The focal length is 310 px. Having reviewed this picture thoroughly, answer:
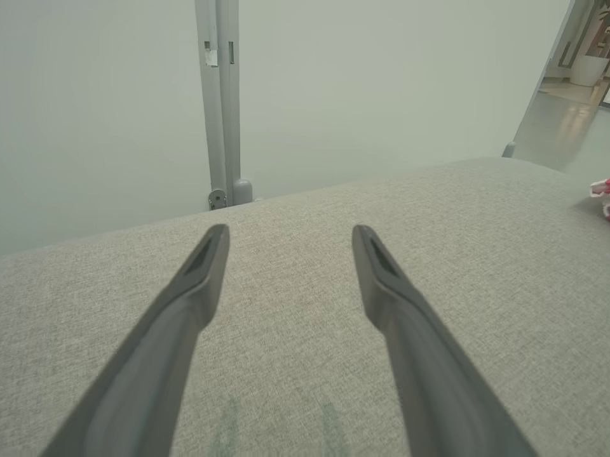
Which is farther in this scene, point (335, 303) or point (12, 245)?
point (12, 245)

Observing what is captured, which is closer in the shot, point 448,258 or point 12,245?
point 448,258

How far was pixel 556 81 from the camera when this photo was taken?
3281 mm

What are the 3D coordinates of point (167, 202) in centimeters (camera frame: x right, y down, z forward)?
(-26.2, -4.9, 57.1)

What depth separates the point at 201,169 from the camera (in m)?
0.572

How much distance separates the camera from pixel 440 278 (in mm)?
249

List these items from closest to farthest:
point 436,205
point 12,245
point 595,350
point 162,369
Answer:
point 162,369
point 595,350
point 436,205
point 12,245

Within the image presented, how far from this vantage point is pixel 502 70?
873 millimetres

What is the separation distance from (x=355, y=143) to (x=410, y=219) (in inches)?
18.35

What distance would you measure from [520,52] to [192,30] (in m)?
0.897

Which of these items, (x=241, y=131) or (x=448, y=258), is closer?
(x=448, y=258)

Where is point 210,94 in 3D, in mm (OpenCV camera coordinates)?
(-162, -232, 515)

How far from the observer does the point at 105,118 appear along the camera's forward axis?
0.447 metres

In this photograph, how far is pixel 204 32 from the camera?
0.462 m

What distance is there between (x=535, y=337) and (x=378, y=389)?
119mm

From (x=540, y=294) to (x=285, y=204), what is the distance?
232mm

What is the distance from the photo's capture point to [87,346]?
0.169 metres

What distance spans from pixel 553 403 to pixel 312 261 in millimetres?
165

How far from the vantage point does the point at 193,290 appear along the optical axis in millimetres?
76

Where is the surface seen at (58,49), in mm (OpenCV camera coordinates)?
(-332, -243, 376)

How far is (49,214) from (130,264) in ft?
1.235

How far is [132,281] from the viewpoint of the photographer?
0.217 metres

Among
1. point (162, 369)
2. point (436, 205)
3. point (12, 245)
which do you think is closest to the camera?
point (162, 369)
